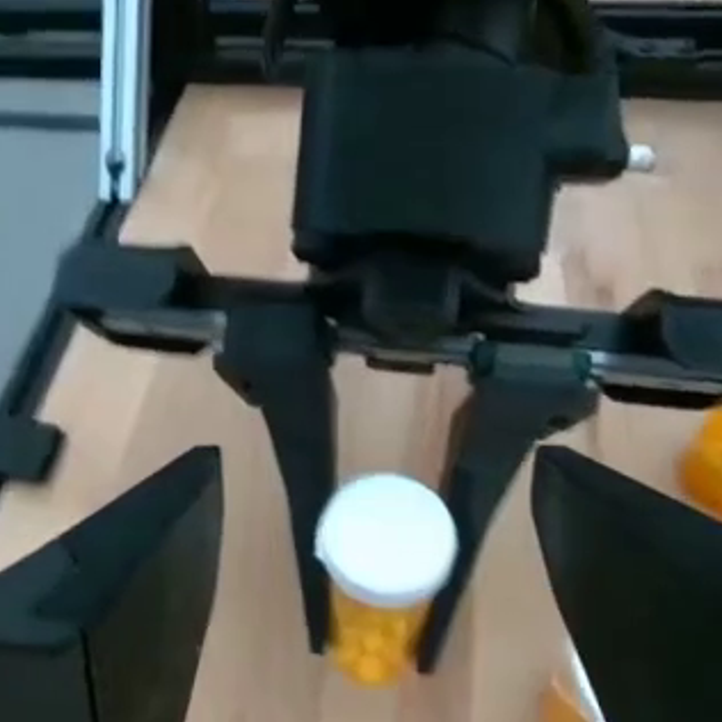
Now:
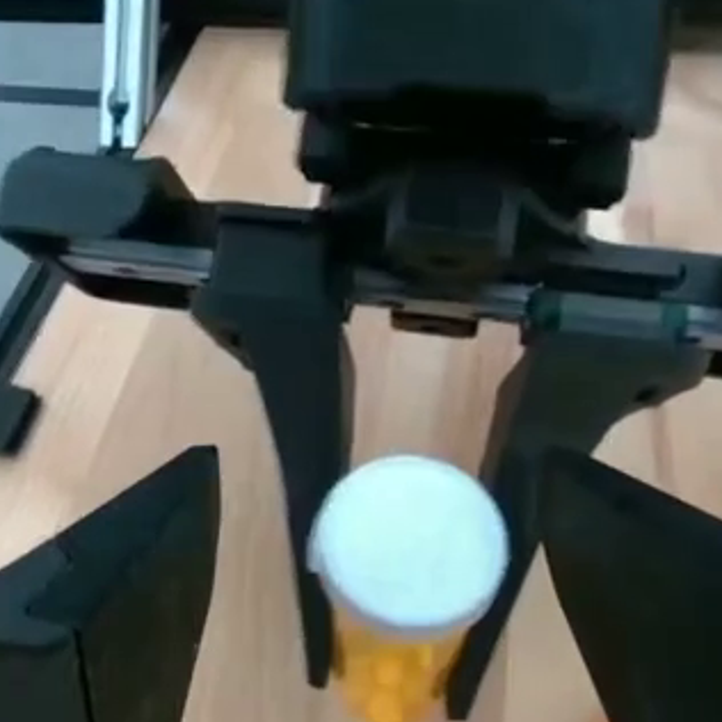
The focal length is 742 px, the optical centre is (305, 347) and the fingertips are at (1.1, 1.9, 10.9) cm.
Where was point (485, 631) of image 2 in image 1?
[443, 604]
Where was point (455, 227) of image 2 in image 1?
[414, 305]
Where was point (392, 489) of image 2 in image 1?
[372, 500]
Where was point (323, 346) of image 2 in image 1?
[315, 387]
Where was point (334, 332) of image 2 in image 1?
[323, 375]
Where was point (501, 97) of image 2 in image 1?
[441, 239]
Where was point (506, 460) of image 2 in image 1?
[456, 474]
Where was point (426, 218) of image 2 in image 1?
[392, 299]
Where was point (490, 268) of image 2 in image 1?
[441, 329]
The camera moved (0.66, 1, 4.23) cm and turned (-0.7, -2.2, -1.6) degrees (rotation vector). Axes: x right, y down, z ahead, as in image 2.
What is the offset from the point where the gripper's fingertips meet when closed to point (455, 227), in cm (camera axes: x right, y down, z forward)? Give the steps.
Match in image 1: (414, 305)
Lens distortion: small
With the camera's turn undone = (414, 305) rotated by (0.7, 2.2, 1.6) degrees = (445, 299)
Shift in y = 299 − 227 = 72 px
Pixels from centre = 299 − 347 = -48 px
Depth = (focal length × move down − pixels from centre × move ahead) ÷ shift = (742 × 1 − (-48) × 4.23) ÷ 72 = (742 − (-203.04)) ÷ 72 = 945.04 ÷ 72 = 13.1 cm
Right of the camera = (x − centre x) × depth ÷ focal length = (455 − 305) × 13.1 ÷ 742 = 2.6 cm
Down from the camera = (y − centre y) × depth ÷ focal length = (227 − 347) × 13.1 ÷ 742 = -2.1 cm
Offset = (right, down, depth) − fingertips = (2.6, -2.1, 13.1) − (1.1, 1.9, 10.9) = (1.5, -4.0, 2.2) cm
Would the fingertips close on that exact spot? no
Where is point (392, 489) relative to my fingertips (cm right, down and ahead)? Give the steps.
Match in image 1: (372, 500)
Lens distortion: small
With the camera's turn undone = (372, 500) rotated by (0.7, 2.2, 1.6) degrees = (396, 493)
Shift in x = 396 − 392 = 4 px, too small to triangulate
Estimated depth ≈ 10.5 cm
Right of the camera = (x − centre x) × depth ÷ focal length = (392 − 305) × 10.5 ÷ 742 = 1.2 cm
Down from the camera = (y − centre y) × depth ÷ focal length = (489 − 347) × 10.5 ÷ 742 = 2.0 cm
Offset = (right, down, depth) − fingertips = (1.2, 2.0, 10.5) − (1.1, 1.9, 10.9) = (0.1, 0.1, -0.4) cm
Would the fingertips close on that exact spot? yes
